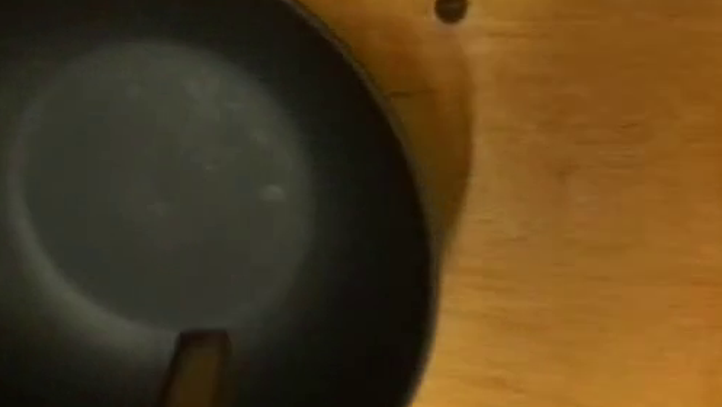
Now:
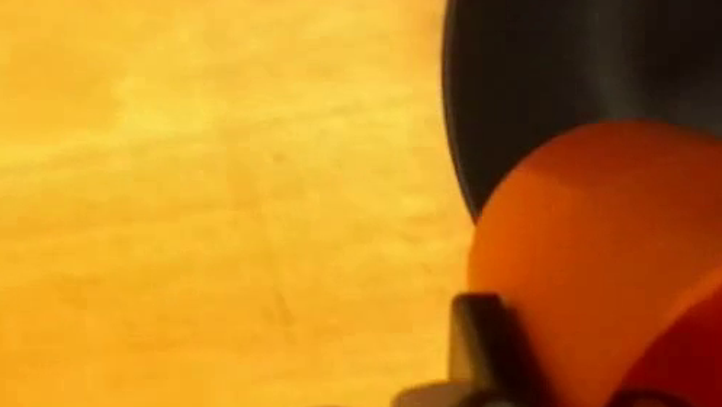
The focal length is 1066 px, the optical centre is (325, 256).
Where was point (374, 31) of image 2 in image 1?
out of view
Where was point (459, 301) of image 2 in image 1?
moved
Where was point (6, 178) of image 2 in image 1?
out of view
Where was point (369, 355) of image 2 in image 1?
out of view
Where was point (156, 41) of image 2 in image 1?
out of view
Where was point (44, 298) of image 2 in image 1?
out of view
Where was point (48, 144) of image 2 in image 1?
out of view
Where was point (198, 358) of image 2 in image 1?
out of view
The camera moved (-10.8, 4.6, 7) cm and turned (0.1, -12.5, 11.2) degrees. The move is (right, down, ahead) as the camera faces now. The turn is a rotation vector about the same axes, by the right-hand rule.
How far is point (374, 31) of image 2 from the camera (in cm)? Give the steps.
In image 1: out of view, so can't triangulate
Depth by eye ≈ 30.2 cm
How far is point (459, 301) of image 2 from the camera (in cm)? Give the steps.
In image 1: it moved, so can't triangulate
Depth by eye ≈ 16.7 cm
